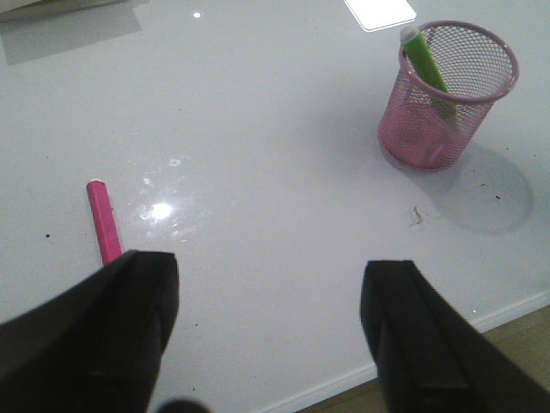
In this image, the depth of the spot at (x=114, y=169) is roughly 39.1 centimetres.
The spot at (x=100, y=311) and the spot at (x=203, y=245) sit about 26.9 centimetres from each other.
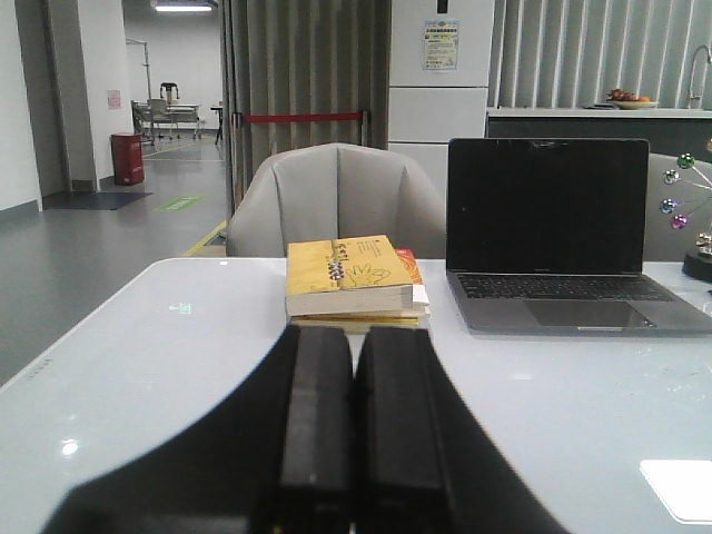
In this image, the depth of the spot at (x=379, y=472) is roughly 7.3 centimetres.
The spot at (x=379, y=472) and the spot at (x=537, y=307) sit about 66.5 centimetres from each other.
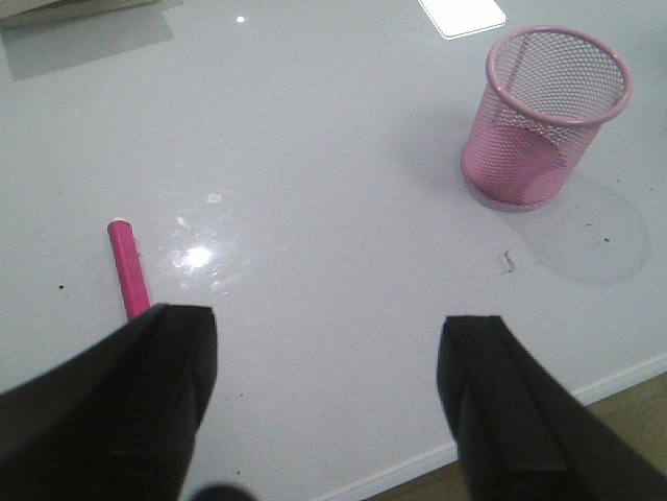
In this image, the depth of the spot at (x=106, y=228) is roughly 38.3 centimetres.
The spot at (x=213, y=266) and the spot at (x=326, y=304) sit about 8.6 centimetres from each other.
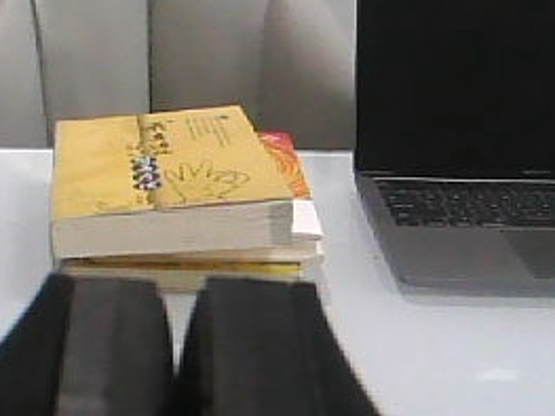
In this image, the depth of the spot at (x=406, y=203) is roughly 78.3 centimetres.
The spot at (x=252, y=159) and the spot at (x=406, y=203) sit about 15.7 centimetres from each other.
